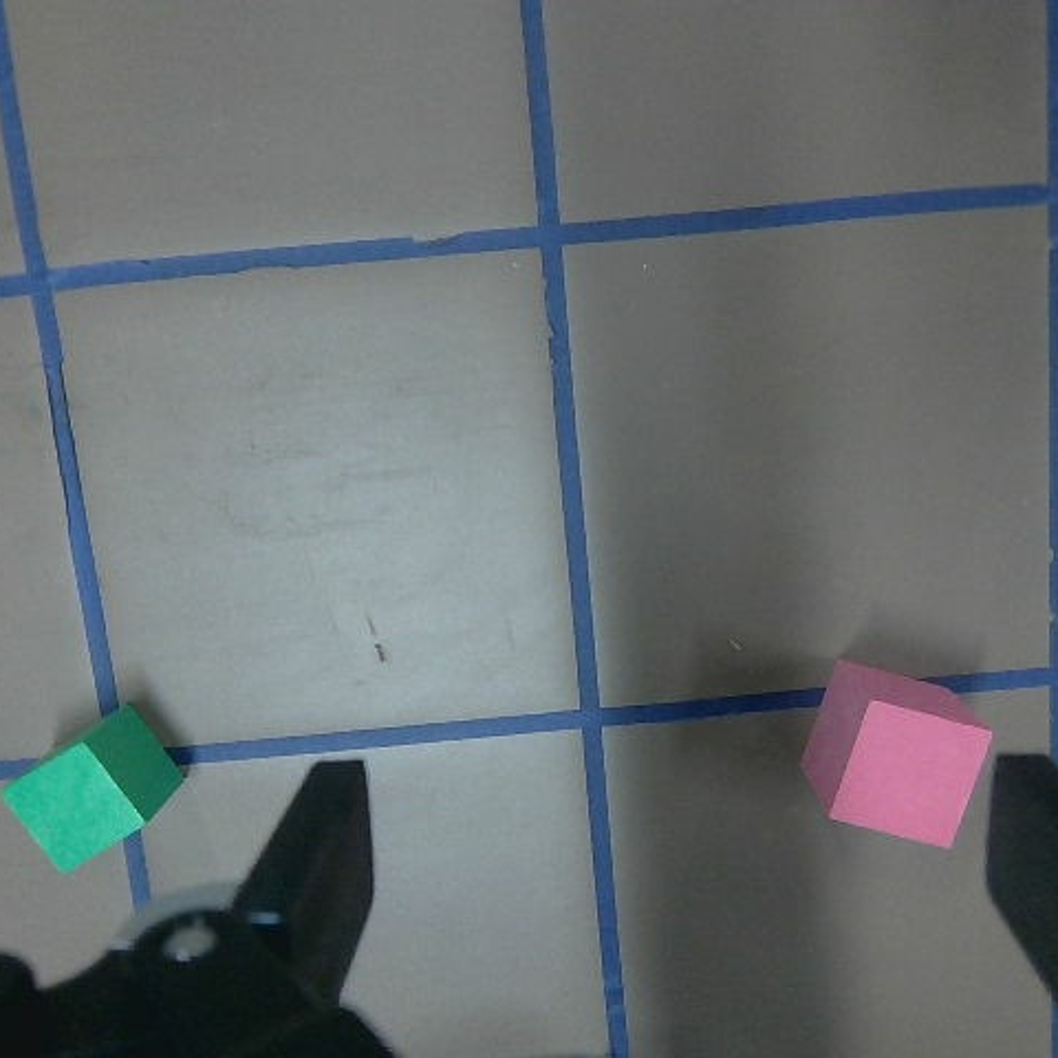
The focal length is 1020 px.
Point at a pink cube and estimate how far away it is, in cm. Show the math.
Pixel: (891, 761)
Edge pixels: (815, 729), (976, 782)
Span in pixels = √((976 - 815)² + (782 - 729)²) = 169 px
Real span ≈ 7.8 cm
Distance from the camera = focal length · real span / span in pixels = 1020 · 7.8 / 169 = 47.1 cm
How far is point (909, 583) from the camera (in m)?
0.508
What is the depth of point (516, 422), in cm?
49.6
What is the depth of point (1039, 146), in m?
0.478
